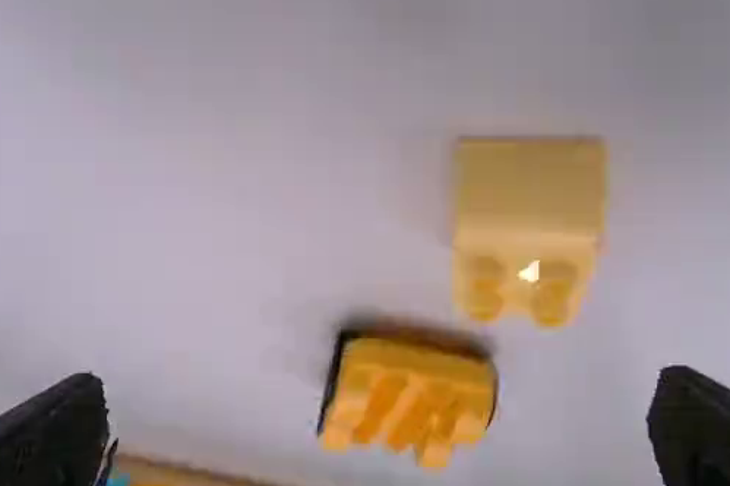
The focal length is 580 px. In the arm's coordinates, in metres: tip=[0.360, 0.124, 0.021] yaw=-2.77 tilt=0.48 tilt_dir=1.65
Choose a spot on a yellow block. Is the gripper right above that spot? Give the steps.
Yellow block: pixel (527, 193)
Going straight down, the gripper lands at: (419, 139)
Offset right in the image ≈ 0.024 m
Offset up in the image ≈ -0.002 m
Image right, in the arm's axes = (cos(yaw), sin(yaw)) = (cos(-2.77), sin(-2.77)) = (-0.932, -0.363)
Image up, in the arm's axes = (-sin(yaw), cos(yaw)) = (0.363, -0.932)
Move = offset right × image right + offset up × image up = 0.024 × (-0.932, -0.363) + (-0.002) × (0.363, -0.932) = (-0.023, -0.007) m
New position = tip + move = (0.360, 0.124) + (-0.023, -0.007) = (0.337, 0.117) m
Distance to move = √((-0.023)² + (-0.007)²) = 0.024 m
Lined up (within 0.02 m)? 0.024 ≥ 0.02, so no
